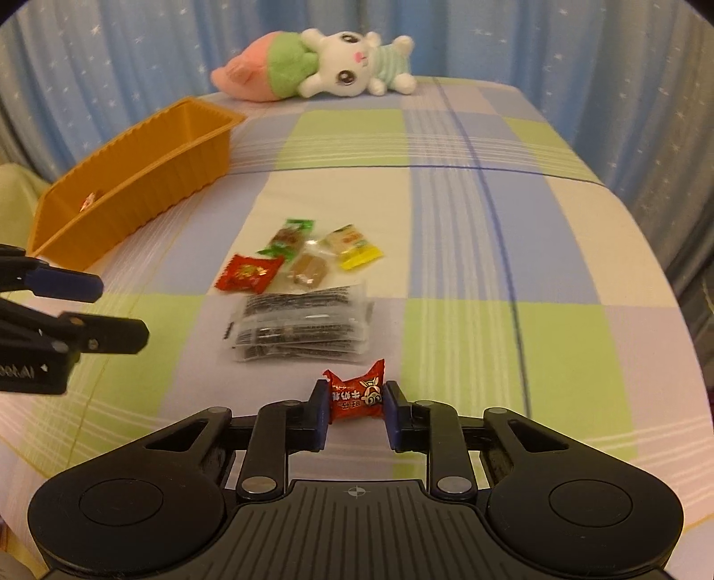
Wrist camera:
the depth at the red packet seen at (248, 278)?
21.8 cm
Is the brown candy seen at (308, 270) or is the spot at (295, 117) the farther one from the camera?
the spot at (295, 117)
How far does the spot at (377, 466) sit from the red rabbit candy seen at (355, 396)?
4.5 cm
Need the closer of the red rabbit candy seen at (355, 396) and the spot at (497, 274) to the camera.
the red rabbit candy seen at (355, 396)
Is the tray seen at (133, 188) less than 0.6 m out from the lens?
yes
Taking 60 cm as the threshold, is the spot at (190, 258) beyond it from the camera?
no
